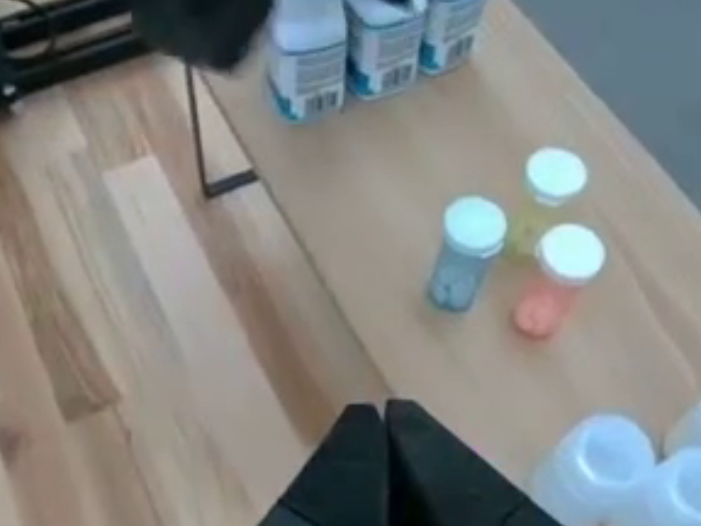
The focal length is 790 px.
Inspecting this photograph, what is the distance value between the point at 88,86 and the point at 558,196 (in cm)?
45.0

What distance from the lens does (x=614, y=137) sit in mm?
457

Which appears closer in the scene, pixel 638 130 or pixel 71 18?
pixel 71 18

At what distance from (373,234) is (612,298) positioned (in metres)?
0.123

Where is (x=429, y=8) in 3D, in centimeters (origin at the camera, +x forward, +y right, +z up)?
(44.0, 4.2, 13.8)

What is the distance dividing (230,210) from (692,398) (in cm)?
35.1

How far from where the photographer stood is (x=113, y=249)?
57.4cm

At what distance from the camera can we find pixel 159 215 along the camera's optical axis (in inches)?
23.32

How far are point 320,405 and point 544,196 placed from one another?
9.01 inches

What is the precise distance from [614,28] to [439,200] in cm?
169.6

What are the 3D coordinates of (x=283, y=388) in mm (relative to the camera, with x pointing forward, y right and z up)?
(524, -45, -84)

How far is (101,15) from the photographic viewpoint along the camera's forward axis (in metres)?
0.696

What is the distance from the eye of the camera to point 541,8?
195.8 centimetres

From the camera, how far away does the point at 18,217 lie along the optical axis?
58.4 centimetres

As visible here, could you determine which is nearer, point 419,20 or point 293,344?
point 419,20

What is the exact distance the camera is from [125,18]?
70.2 centimetres

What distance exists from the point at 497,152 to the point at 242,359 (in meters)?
0.217

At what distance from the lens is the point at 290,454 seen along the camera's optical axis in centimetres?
50.0

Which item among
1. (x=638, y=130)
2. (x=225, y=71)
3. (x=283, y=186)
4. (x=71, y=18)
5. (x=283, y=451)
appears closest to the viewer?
(x=225, y=71)

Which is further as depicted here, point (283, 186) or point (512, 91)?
point (512, 91)

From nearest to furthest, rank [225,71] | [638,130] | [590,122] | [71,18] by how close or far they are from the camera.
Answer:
[225,71]
[590,122]
[71,18]
[638,130]

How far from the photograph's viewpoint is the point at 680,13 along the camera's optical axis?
1974 mm

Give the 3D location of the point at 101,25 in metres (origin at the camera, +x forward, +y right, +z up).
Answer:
(0.693, -0.221, 0.209)
